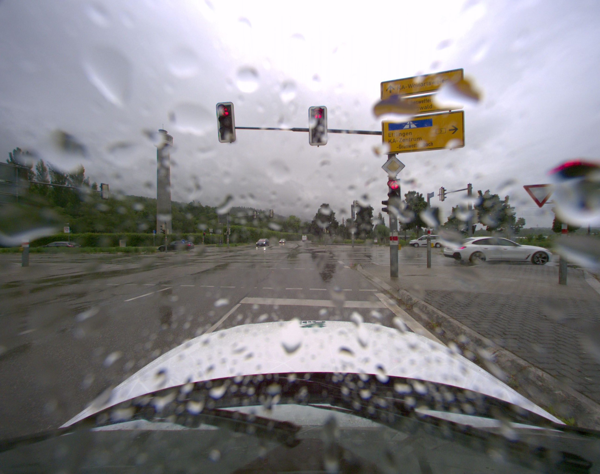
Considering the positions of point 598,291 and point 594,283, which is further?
point 594,283

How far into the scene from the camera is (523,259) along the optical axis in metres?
11.5

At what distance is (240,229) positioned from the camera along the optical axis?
50.3 meters

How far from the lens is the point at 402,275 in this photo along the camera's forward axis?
8191 mm

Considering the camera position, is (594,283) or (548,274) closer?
(594,283)

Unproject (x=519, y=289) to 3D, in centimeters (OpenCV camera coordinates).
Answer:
(578, 143, 602)

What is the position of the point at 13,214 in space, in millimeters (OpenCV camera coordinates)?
(-17324, -1223, 13384)

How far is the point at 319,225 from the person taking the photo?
5416 centimetres

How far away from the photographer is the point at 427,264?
411 inches

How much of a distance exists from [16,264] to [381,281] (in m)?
22.7

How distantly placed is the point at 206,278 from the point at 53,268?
443 inches

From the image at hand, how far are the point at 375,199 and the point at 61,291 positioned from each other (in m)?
10.5

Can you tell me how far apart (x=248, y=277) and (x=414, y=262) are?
908 cm

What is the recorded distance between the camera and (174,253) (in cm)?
2562

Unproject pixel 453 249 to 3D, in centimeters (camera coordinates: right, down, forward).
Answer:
(798, 72, 1201)

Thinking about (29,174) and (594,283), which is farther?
(29,174)

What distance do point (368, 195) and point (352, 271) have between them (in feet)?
10.4

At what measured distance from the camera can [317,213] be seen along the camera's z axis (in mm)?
65435

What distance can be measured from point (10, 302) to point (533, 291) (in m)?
13.6

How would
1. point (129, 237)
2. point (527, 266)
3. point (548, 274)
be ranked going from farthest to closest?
1. point (129, 237)
2. point (527, 266)
3. point (548, 274)

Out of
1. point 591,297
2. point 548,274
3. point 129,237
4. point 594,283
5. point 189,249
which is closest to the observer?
point 591,297

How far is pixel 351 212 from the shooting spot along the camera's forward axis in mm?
32275

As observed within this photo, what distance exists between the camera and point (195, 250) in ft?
105
